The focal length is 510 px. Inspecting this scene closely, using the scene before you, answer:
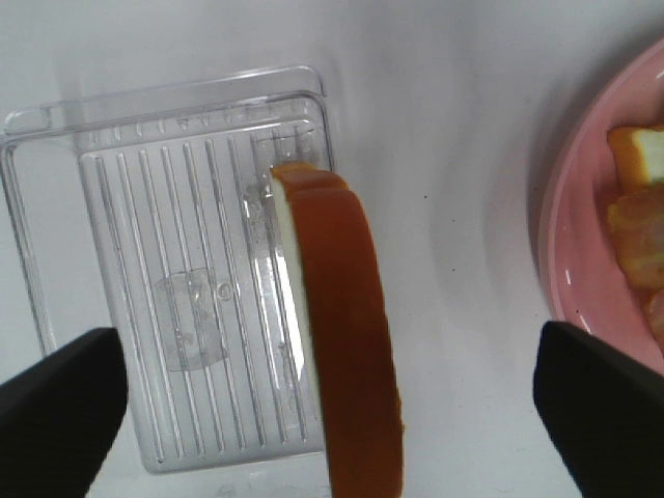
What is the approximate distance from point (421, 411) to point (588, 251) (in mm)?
115

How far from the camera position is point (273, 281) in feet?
0.855

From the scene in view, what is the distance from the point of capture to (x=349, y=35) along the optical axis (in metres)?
0.247

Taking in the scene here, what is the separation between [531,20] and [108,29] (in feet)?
0.663

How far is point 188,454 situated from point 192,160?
6.10 inches

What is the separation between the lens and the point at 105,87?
0.825 ft

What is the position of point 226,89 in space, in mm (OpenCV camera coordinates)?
(-50, -67, 250)

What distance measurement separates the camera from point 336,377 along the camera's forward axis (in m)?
0.122

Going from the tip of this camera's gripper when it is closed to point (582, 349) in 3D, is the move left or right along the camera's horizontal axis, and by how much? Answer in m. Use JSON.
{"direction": "right", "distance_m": 0.050}

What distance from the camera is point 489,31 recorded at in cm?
24.6

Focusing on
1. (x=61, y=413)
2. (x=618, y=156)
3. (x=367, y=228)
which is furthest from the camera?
(x=618, y=156)

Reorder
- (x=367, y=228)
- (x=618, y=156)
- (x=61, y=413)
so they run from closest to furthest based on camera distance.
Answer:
(x=61, y=413)
(x=367, y=228)
(x=618, y=156)

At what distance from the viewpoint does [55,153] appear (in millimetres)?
255

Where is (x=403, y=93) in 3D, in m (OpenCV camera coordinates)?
(0.036, -0.064, 0.250)

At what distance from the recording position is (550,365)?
0.114 meters

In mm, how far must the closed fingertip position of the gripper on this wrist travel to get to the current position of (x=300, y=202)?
41

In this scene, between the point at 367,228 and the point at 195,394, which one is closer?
the point at 367,228

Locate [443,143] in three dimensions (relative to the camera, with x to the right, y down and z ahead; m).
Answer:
(0.056, -0.041, 0.252)

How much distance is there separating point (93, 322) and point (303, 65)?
16.8cm

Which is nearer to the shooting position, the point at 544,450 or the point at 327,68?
the point at 327,68

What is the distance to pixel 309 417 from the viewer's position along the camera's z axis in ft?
0.884

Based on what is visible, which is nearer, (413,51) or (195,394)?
(413,51)

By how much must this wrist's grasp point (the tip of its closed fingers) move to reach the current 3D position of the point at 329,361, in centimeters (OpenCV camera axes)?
(0.0, 0.0, 0.0)

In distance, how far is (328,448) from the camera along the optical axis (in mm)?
124

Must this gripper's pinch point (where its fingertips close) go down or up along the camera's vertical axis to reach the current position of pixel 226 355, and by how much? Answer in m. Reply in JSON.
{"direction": "down", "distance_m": 0.035}

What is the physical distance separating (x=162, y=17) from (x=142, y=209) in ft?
0.306

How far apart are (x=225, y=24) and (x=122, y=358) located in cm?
18.1
